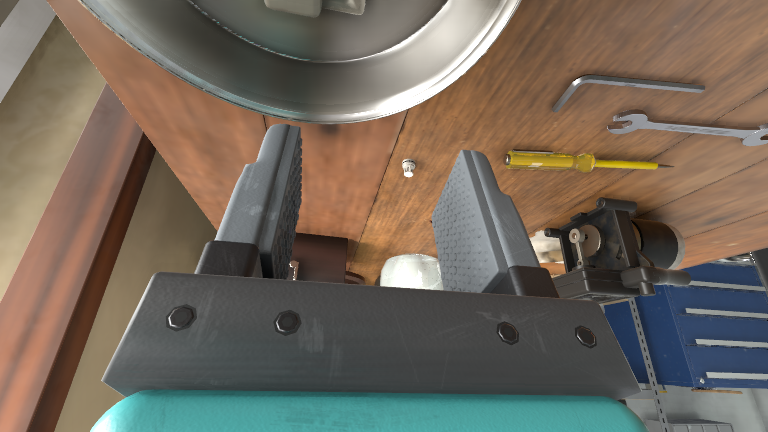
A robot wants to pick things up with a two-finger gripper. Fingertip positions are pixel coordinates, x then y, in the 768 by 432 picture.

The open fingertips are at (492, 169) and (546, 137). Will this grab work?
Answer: Yes

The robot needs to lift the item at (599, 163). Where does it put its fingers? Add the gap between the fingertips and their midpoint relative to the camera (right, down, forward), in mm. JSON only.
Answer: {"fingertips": [[548, 176], [585, 134]], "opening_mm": 56, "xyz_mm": [138, -44, 254]}

